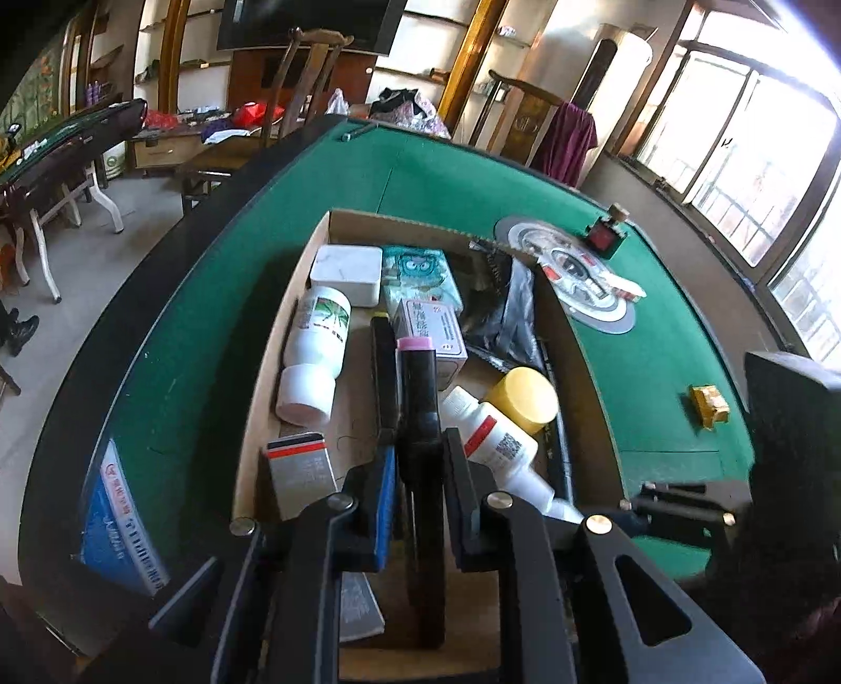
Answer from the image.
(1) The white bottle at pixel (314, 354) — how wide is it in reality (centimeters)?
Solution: 3.2 cm
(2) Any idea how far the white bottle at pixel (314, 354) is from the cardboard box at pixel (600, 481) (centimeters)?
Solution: 19.0 cm
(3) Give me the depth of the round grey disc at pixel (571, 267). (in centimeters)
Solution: 38.8 cm
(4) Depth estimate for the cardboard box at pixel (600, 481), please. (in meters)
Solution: 0.175 m
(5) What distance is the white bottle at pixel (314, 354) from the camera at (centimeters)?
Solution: 16.0 cm
